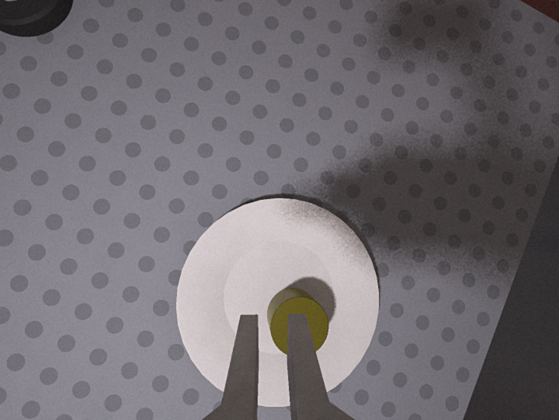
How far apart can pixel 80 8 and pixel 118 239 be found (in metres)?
0.239

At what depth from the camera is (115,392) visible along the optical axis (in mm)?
281

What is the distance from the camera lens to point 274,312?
0.846 ft

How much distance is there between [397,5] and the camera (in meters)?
0.345

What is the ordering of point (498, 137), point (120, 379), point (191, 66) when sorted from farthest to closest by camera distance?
1. point (498, 137)
2. point (191, 66)
3. point (120, 379)

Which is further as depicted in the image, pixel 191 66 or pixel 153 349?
pixel 191 66

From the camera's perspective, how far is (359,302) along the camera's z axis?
0.986 ft

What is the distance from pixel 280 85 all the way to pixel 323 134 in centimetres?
6.9

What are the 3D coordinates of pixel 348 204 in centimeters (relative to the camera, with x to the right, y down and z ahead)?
(7.4, -0.6, 32.0)

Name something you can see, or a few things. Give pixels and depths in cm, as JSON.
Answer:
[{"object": "plate", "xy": [269, 266], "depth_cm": 30.2}, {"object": "cylinder", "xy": [296, 305], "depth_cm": 26.0}]

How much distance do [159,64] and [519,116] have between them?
1.345ft

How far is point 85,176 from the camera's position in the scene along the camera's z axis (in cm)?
29.2

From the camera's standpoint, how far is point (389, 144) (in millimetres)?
331

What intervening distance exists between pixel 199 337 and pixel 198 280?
0.052 meters

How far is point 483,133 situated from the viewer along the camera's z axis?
34.5 cm

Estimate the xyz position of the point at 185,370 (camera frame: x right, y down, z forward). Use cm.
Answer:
(-9.1, 15.5, 29.0)

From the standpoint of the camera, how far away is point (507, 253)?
13.27 inches

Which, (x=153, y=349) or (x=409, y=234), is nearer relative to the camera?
(x=153, y=349)
